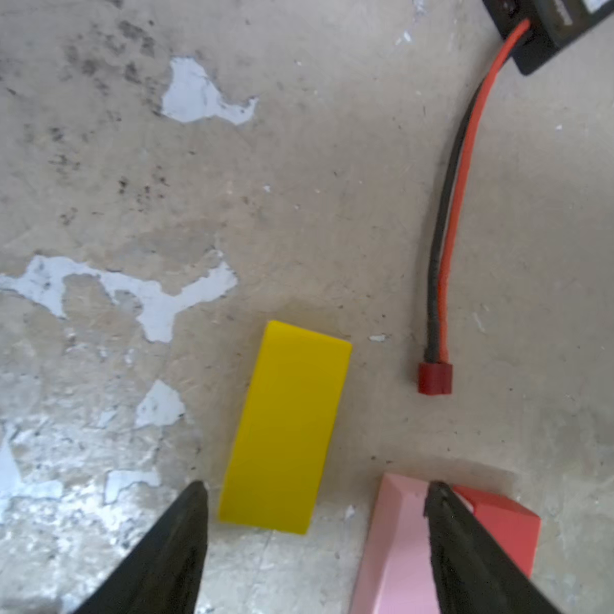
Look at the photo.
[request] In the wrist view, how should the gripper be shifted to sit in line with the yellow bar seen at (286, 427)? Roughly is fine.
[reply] left 0.01 m and up 0.01 m
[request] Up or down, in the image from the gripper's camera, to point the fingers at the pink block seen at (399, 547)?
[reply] down
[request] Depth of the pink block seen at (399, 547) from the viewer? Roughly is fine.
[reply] 0.11 m
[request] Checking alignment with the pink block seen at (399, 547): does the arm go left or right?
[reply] right
